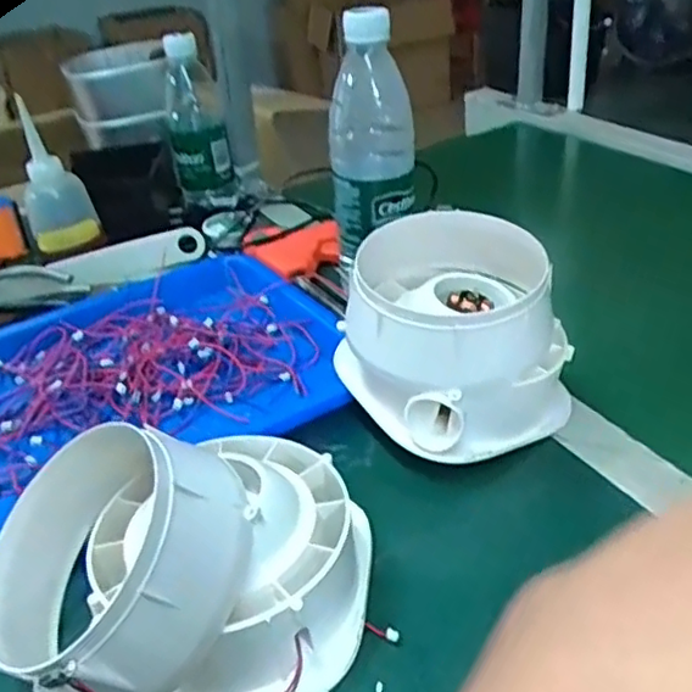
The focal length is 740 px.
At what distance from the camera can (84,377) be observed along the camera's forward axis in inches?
21.20

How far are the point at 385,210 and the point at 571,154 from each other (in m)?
0.623

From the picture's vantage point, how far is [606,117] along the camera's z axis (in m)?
1.006

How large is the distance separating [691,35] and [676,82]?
9.4 cm

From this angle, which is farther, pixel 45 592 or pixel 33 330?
pixel 33 330

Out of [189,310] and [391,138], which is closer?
[391,138]

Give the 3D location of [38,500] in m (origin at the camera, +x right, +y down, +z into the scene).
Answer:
(-0.152, 0.076, 0.364)

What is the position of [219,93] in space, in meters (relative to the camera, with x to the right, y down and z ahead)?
(-0.135, -0.271, 0.790)

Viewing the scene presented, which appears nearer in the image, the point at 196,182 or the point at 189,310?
the point at 189,310

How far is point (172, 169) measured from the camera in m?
0.778

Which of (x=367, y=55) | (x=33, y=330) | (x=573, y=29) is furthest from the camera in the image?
(x=573, y=29)

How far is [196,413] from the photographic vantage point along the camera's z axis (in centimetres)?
51.8

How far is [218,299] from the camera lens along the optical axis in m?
0.618

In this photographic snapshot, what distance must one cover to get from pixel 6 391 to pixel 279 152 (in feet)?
2.278

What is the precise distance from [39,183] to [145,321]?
160mm

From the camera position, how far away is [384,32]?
0.510 m

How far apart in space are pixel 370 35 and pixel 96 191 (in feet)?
1.072

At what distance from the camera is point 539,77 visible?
1005 millimetres

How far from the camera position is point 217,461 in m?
0.367

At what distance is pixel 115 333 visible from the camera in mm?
588

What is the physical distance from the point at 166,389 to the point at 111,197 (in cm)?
27.4

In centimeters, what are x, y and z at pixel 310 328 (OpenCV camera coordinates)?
(-2.8, -1.4, 57.8)

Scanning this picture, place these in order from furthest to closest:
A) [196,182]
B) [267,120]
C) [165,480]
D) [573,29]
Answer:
[267,120] > [573,29] > [196,182] > [165,480]
